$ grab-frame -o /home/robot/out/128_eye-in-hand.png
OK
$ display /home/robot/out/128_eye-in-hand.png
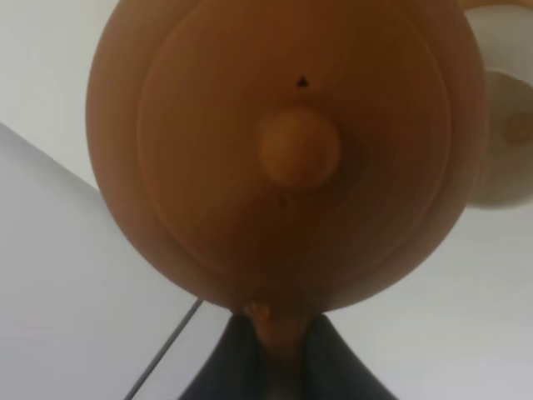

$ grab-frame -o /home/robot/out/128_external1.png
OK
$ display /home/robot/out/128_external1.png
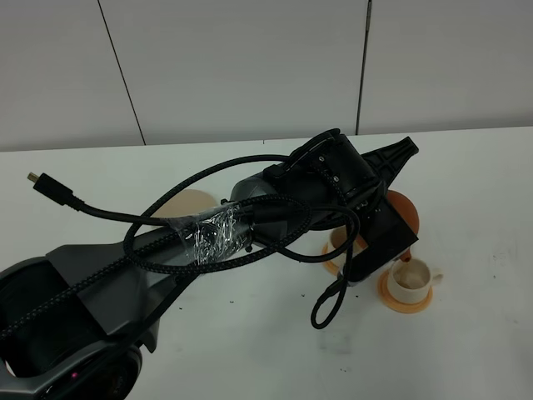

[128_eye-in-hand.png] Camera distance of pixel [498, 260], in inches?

9.8 in

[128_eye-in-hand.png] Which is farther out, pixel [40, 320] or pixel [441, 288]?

Pixel [40, 320]

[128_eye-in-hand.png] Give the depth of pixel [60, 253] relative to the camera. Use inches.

13.3 in

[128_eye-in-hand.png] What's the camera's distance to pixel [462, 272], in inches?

10.5 in

